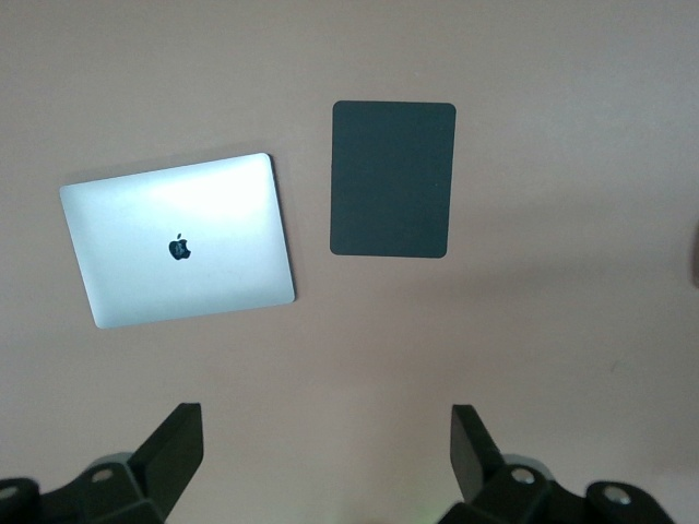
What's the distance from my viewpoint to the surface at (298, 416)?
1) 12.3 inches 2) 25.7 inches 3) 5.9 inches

2

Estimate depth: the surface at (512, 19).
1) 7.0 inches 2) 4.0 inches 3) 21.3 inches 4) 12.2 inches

3

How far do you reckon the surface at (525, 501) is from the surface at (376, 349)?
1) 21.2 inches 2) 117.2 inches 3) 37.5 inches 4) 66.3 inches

1

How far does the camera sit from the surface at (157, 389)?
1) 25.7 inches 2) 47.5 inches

1

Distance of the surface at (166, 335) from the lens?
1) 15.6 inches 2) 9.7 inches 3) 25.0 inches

3

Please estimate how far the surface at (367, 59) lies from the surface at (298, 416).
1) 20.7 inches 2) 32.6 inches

1

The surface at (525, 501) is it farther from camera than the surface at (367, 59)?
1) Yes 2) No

2

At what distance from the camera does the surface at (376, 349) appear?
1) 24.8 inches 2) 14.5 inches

1

